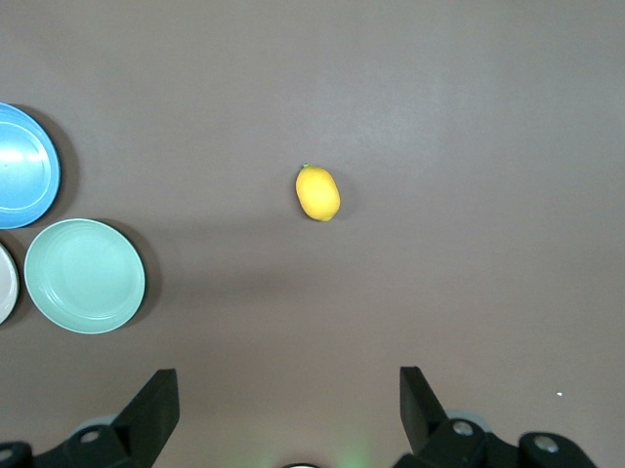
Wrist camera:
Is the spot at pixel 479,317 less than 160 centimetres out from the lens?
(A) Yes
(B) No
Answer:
(A) Yes
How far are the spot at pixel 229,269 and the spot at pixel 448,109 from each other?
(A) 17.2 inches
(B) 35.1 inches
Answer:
(A) 17.2 inches
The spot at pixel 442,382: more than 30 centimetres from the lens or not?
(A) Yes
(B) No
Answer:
(A) Yes
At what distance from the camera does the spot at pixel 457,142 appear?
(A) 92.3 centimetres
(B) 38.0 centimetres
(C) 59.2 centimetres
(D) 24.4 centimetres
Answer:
(C) 59.2 centimetres
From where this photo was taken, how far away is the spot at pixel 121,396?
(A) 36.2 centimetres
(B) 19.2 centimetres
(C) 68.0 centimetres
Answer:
(C) 68.0 centimetres
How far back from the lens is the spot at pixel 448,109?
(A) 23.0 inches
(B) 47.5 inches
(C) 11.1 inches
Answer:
(A) 23.0 inches
